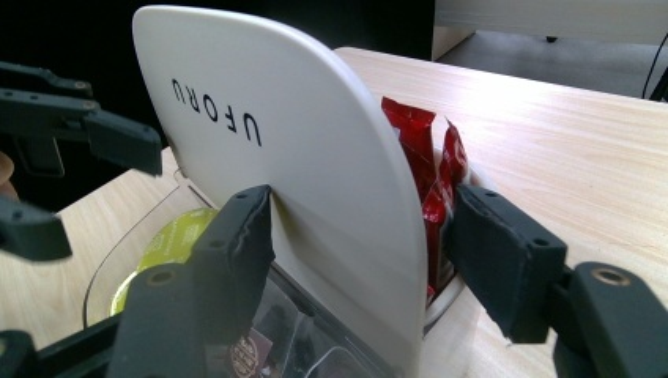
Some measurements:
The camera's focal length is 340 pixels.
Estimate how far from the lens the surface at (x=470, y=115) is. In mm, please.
approx. 388 mm
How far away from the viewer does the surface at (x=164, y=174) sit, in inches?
approx. 17.6 in
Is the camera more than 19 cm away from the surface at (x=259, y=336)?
no
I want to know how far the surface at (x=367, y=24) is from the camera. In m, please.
approx. 1.038 m
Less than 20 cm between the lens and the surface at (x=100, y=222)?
no
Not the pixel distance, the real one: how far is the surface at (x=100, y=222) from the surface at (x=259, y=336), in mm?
approx. 362 mm
